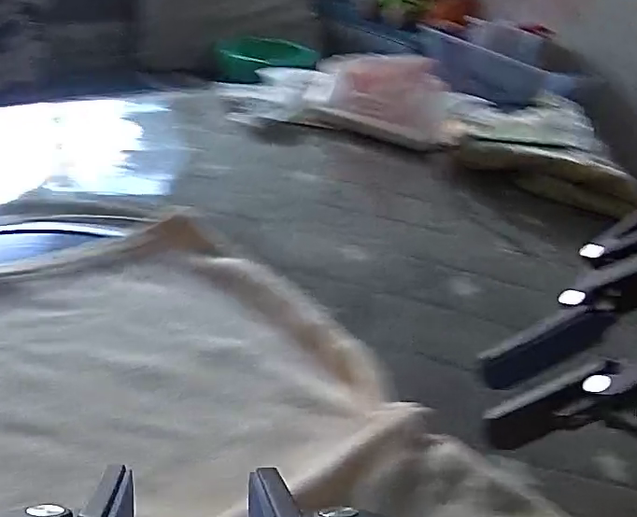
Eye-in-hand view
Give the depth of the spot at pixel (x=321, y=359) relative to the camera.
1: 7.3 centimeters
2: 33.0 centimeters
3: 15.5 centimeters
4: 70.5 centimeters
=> 2
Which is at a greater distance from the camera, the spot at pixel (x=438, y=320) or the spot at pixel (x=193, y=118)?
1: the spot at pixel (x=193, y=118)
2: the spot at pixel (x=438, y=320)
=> 1
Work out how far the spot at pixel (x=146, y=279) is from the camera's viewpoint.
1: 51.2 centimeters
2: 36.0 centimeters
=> 2
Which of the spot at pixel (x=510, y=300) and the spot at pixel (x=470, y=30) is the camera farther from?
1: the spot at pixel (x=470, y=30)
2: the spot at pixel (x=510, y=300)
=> 1
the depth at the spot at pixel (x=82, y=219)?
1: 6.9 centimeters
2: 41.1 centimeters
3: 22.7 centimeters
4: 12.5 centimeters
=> 2
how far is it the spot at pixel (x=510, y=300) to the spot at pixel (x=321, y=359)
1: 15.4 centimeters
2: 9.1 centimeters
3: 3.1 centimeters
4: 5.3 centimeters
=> 1
